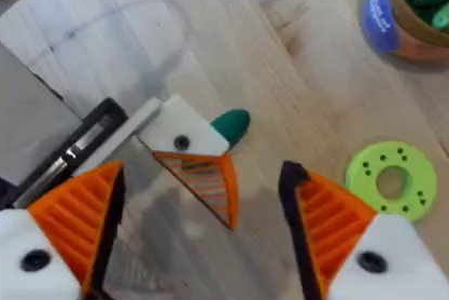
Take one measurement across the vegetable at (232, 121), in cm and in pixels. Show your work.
Actual span ~ 3.0 cm
Opposite edges: (224, 112), (243, 135)
Span in pixels = sqrt((243 - 224)**2 + (135 - 112)**2) = 30 px
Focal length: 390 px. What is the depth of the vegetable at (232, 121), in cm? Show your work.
Distance = focal length * actual span / span in pixels = 390 * 3.0 / 30 = 39.0 cm
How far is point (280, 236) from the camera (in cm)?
42.5
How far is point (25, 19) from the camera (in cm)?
45.2
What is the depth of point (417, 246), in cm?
11.9
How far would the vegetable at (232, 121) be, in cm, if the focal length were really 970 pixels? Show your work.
Distance = focal length * actual span / span in pixels = 970 * 3.0 / 30 = 97.0 cm
